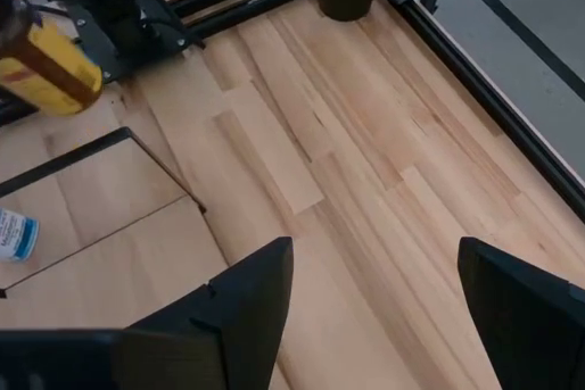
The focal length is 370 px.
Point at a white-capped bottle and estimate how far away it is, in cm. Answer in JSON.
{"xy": [10, 229], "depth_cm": 39.9}
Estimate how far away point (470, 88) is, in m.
0.516
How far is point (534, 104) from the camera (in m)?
1.553
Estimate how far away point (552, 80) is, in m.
1.598
